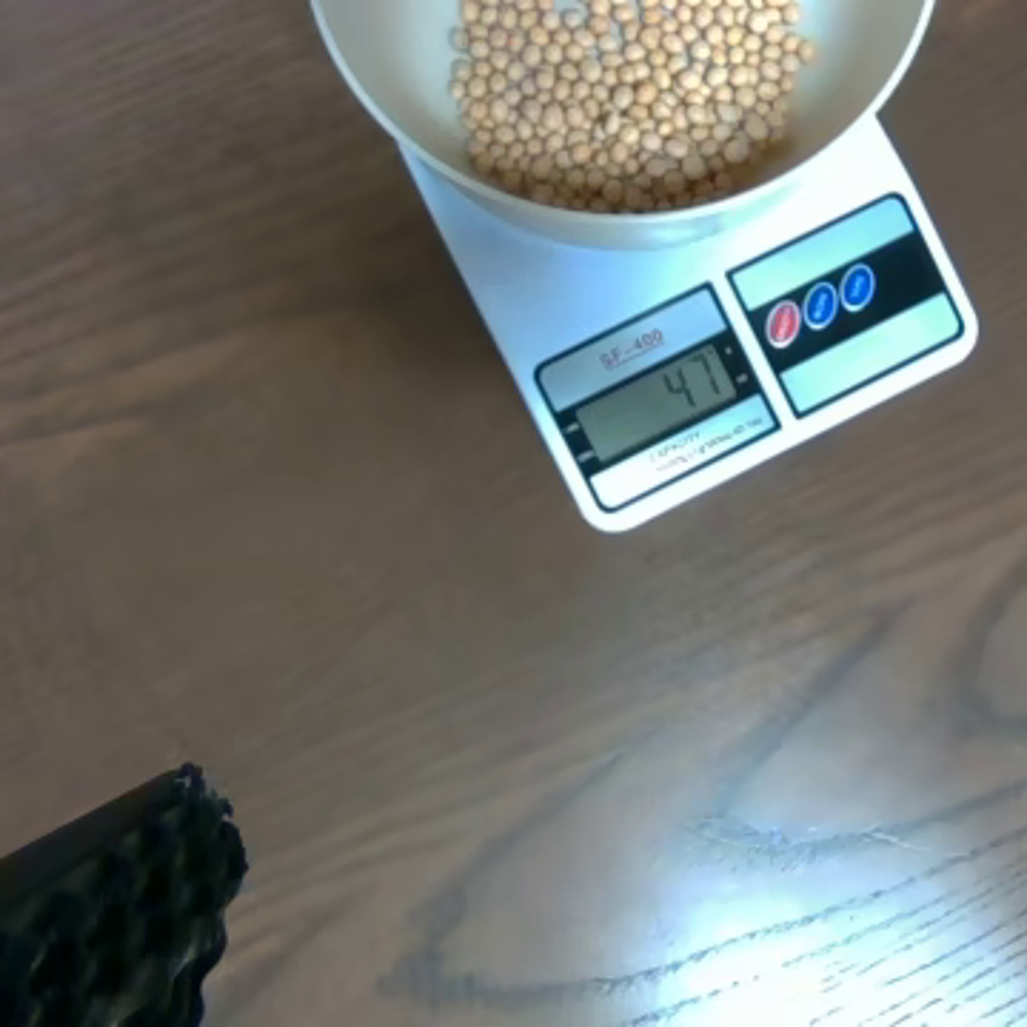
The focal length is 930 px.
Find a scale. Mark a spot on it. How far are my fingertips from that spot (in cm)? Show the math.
Where the fingertips would meet: at (643, 842), depth ≈ 9.5 cm
Scale: at (697, 352), depth ≈ 31.3 cm
Forward = object depth - fingertip depth = 31.3 - 9.5 = 21.8 cm
Right of the fingertips ≈ 1.6 cm
Down from the fingertips ≈ -8.8 cm
Distance = √(forward² + right² + down²) = √(21.8² + 1.6² + (-8.8)²) = 23.6 cm
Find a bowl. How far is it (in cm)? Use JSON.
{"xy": [400, 61], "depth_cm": 27.4}
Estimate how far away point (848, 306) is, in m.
0.32
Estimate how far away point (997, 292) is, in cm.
33.6
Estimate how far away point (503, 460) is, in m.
0.33
